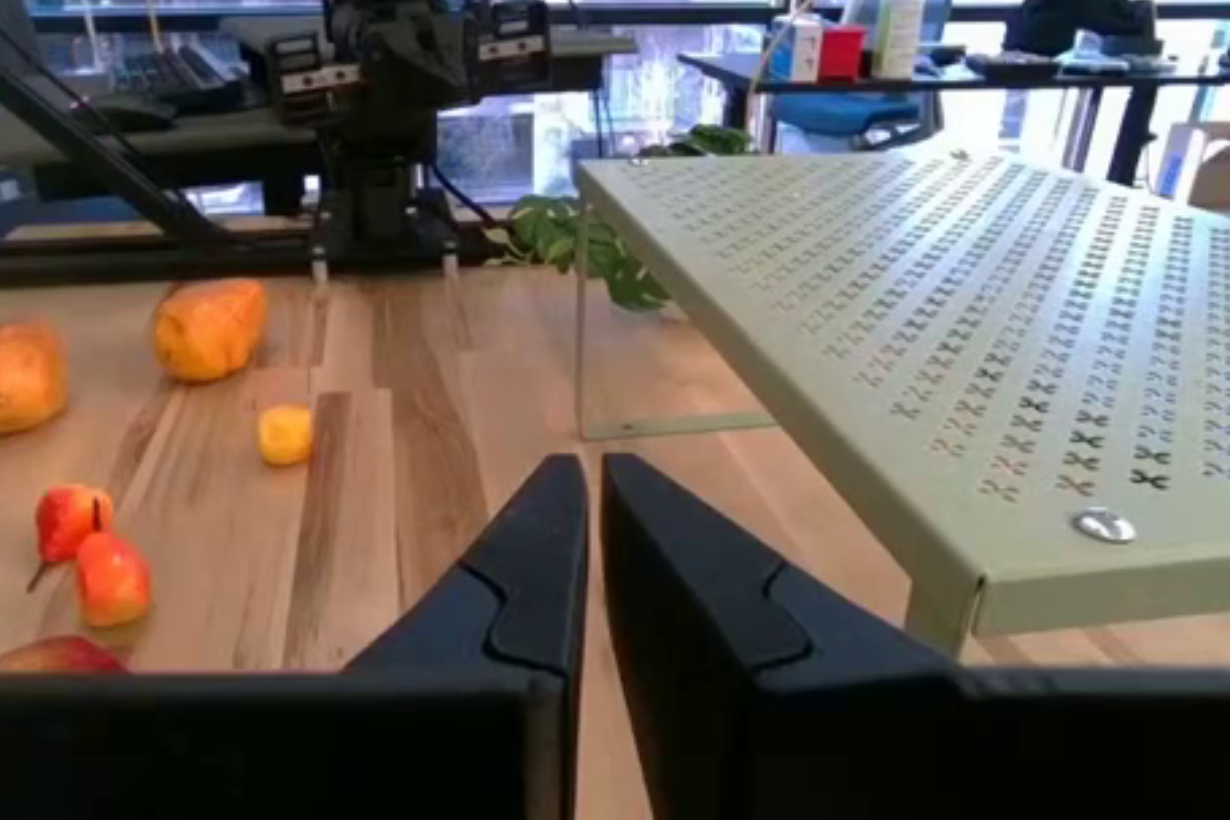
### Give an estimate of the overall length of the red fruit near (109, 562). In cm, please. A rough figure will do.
4

